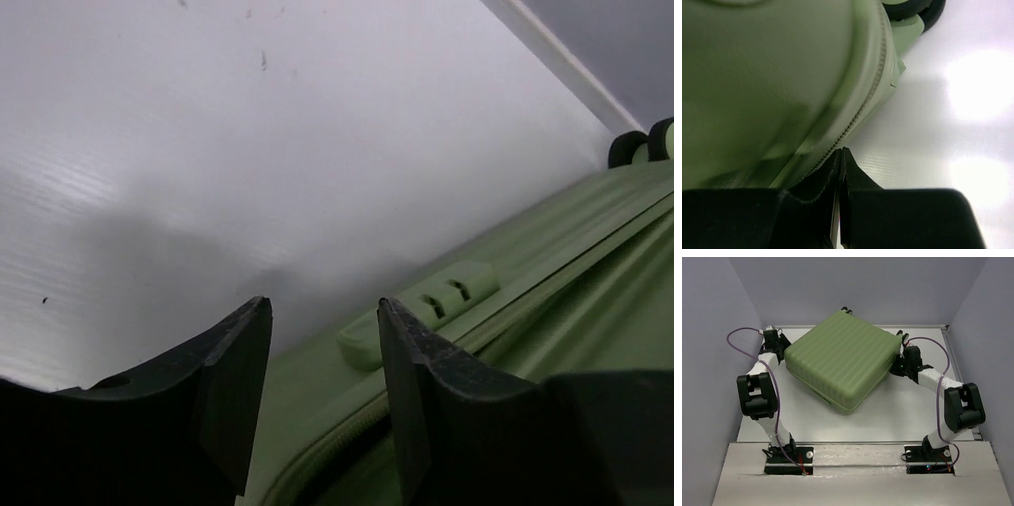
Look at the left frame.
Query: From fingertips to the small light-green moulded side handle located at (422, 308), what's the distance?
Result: 5.9 cm
